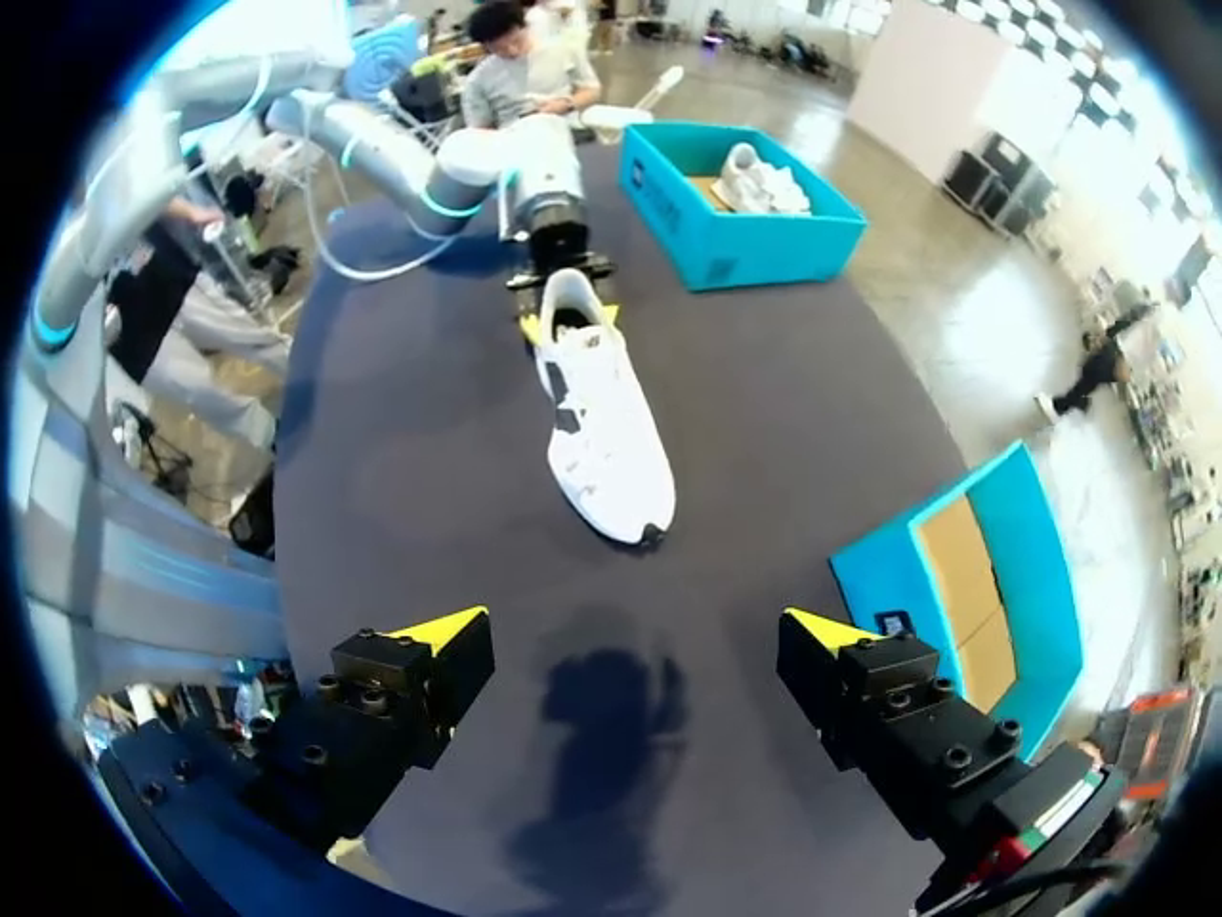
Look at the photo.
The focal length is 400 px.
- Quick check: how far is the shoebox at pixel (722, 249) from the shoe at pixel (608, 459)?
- 13.4 inches
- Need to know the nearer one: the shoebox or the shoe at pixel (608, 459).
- The shoe is closer.
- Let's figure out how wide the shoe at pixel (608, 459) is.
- My estimate is 3.6 inches.
